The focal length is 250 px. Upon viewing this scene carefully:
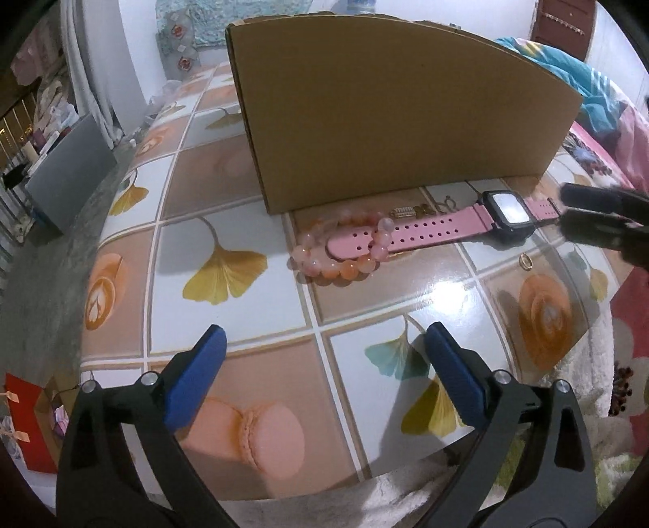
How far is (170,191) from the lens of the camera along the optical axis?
0.560 feet

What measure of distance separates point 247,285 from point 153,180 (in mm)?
153

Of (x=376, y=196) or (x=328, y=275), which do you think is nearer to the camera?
(x=328, y=275)

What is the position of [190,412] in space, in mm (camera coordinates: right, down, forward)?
(-48, 55, 66)

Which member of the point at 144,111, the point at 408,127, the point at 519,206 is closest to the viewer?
the point at 408,127

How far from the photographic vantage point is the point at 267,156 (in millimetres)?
117

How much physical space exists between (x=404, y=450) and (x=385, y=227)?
0.400 ft

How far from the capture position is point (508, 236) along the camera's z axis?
0.14 m

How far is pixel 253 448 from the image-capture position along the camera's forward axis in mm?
85

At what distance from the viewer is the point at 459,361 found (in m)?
0.08

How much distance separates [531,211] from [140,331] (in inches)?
12.10

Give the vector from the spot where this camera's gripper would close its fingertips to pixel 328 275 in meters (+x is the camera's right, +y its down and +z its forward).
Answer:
(0.001, -0.026, 0.003)

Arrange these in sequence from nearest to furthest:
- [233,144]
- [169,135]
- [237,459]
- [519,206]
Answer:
[237,459], [519,206], [233,144], [169,135]

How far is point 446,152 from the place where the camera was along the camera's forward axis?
0.467 ft

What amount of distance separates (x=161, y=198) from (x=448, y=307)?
0.22 meters

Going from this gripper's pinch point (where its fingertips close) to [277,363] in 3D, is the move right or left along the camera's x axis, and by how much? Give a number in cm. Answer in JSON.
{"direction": "left", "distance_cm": 2.3}

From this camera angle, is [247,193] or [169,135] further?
[169,135]

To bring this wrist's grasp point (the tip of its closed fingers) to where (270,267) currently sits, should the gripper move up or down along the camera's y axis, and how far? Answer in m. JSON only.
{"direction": "up", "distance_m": 0.030}

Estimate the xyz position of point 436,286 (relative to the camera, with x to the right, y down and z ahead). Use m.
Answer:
(0.062, 0.016, 0.129)

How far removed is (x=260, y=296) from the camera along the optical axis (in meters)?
0.13

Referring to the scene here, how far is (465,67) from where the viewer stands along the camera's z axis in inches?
3.33

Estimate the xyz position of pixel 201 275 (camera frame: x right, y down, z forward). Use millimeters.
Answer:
(-72, 10, 132)

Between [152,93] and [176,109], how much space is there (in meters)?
1.62

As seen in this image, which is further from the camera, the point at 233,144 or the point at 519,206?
the point at 233,144

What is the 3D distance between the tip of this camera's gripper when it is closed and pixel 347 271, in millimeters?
30

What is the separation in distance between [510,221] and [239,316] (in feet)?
0.59

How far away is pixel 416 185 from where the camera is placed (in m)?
0.17
